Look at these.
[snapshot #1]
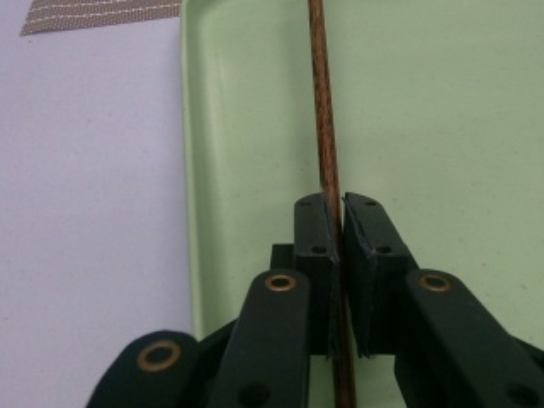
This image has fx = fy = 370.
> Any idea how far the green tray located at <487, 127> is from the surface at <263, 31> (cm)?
12 centimeters
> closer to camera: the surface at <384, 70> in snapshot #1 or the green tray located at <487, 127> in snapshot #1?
the green tray located at <487, 127> in snapshot #1
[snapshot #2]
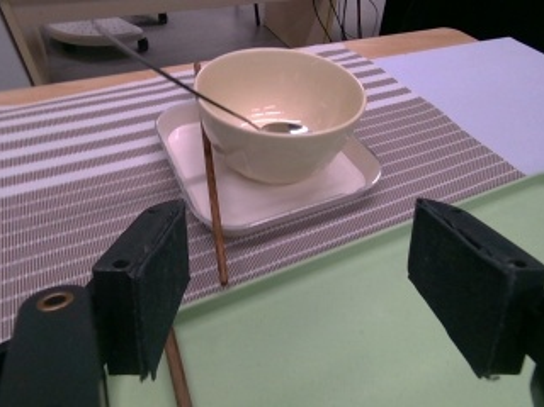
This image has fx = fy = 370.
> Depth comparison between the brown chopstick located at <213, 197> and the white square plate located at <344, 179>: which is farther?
the white square plate
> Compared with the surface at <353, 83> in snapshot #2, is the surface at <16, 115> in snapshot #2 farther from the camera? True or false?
true
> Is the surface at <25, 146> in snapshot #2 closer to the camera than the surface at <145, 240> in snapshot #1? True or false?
false
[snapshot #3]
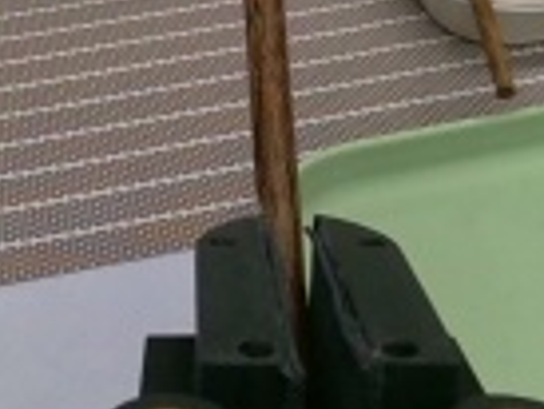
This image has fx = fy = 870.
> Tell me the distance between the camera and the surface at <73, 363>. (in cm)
19 centimeters
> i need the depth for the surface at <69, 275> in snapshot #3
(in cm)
21 centimeters
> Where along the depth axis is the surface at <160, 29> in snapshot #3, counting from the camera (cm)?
28 centimeters
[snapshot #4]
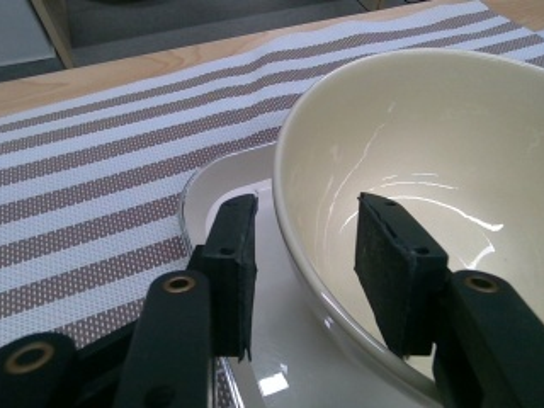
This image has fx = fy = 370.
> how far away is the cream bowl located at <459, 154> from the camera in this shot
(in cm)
15 centimeters
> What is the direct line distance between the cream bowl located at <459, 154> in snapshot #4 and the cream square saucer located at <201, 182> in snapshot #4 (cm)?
11 centimeters
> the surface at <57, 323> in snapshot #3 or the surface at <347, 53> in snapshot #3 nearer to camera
the surface at <57, 323> in snapshot #3
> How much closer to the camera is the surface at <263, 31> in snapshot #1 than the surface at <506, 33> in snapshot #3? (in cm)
8 centimeters
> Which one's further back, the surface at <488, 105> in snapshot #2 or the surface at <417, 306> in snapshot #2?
the surface at <488, 105> in snapshot #2
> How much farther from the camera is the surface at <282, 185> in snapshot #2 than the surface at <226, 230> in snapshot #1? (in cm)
15 centimeters
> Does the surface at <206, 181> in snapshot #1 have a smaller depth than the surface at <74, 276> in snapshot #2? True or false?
true
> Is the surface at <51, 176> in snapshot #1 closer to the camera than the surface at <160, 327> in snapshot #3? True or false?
true
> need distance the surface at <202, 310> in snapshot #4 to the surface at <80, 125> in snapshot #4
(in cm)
18 centimeters
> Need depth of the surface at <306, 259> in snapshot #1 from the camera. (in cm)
8 centimeters
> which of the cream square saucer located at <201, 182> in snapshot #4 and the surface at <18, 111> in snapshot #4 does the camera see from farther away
the surface at <18, 111> in snapshot #4
